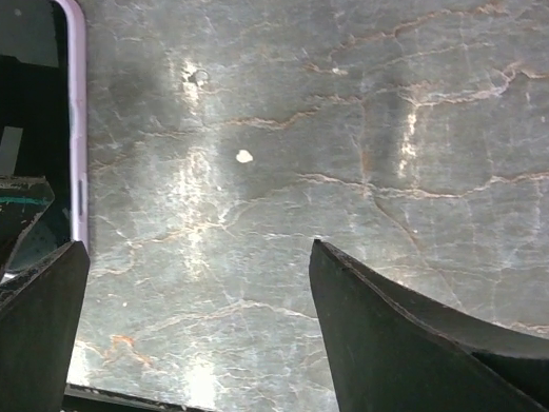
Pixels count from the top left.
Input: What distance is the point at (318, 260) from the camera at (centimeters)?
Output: 14.3 cm
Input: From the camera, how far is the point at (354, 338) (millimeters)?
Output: 112 mm
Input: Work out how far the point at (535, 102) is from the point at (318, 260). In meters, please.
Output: 0.114 m
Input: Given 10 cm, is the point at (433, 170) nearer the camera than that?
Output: no
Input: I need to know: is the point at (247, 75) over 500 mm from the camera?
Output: no
